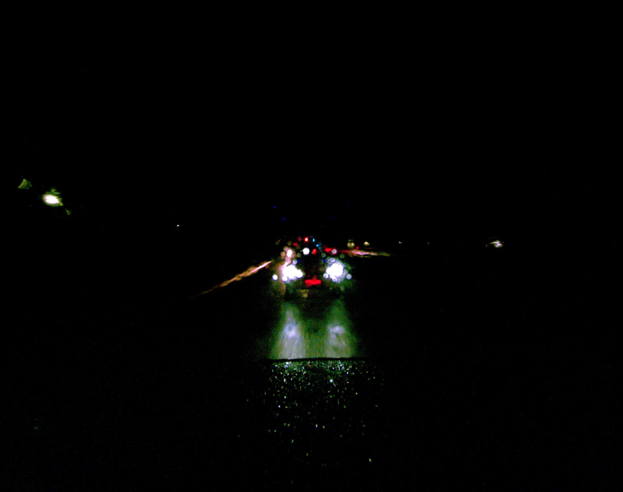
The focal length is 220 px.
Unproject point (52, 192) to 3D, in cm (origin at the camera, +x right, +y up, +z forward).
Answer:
(-5115, 1106, 4299)

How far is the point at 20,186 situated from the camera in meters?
26.6

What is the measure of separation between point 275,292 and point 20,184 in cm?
3923

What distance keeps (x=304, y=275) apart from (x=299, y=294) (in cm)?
68

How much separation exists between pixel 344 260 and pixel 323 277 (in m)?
17.3

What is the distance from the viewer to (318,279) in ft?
22.9

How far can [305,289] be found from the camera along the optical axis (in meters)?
6.78

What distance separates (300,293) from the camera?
22.1ft

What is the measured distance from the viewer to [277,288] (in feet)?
29.7

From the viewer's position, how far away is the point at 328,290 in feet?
27.2

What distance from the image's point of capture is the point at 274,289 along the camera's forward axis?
8.93 m

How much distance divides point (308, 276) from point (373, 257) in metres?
22.2

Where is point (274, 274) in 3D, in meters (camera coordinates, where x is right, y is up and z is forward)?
(-2.45, -1.67, 14.11)

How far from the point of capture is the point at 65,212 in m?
42.5

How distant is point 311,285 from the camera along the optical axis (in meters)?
6.73

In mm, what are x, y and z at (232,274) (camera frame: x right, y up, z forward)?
(-4773, -1581, 13063)
